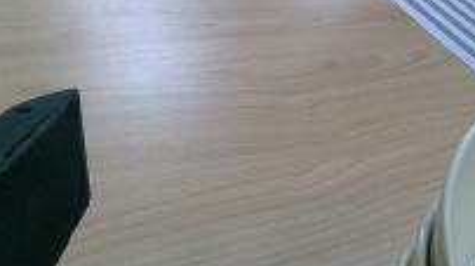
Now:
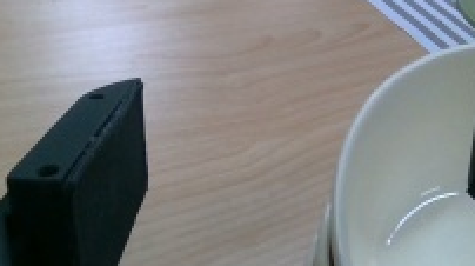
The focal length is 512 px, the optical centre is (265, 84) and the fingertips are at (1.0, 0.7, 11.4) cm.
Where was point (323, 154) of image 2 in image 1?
[388, 178]
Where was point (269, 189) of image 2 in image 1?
[337, 209]
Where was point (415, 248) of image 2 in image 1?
out of view
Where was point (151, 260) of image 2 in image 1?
out of view
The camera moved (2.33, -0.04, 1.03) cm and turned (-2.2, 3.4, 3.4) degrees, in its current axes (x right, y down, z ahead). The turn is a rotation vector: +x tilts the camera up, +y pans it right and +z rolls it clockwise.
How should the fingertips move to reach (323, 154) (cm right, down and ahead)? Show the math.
Match in image 1: (388, 178)
Lens distortion: small
Corrected for the turn = (388, 178) rotated by (2.2, -3.4, -3.4) degrees = (360, 150)
Parallax in x = 360 − 323 = 37 px
Pixels from centre = 360 − 265 = 95 px
Depth = (focal length × move right − pixels from centre × move ahead) ÷ parallax = (512 × 2.33 − 95 × 1.03) ÷ 37 = (1192.96 − 97.85) ÷ 37 = 1095.11 ÷ 37 = 29.6 cm
Right of the camera = (x − centre x) × depth ÷ focal length = (323 − 265) × 29.6 ÷ 512 = 3.4 cm
Down from the camera = (y − centre y) × depth ÷ focal length = (154 − 84) × 29.6 ÷ 512 = 4.0 cm
From the fingertips = (right, down, depth) − fingertips = (3.4, 4.0, 29.6) − (1.0, 0.7, 11.4) = (2.4, 3.3, 18.2) cm
Would closing now pinch that exact spot? no
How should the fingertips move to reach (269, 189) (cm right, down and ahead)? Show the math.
Match in image 1: (337, 209)
Lens distortion: small
Corrected for the turn = (337, 209) rotated by (2.2, -3.4, -3.4) degrees = (312, 184)
Parallax in x = 312 − 269 = 43 px
Pixels from centre = 312 − 265 = 47 px
Depth = (focal length × move right − pixels from centre × move ahead) ÷ parallax = (512 × 2.33 − 47 × 1.03) ÷ 43 = (1192.96 − 48.41) ÷ 43 = 1144.55 ÷ 43 = 26.6 cm
Right of the camera = (x − centre x) × depth ÷ focal length = (269 − 265) × 26.6 ÷ 512 = 0.2 cm
Down from the camera = (y − centre y) × depth ÷ focal length = (189 − 84) × 26.6 ÷ 512 = 5.5 cm
From the fingertips = (right, down, depth) − fingertips = (0.2, 5.5, 26.6) − (1.0, 0.7, 11.4) = (-0.8, 4.8, 15.2) cm
Would closing now pinch that exact spot? no
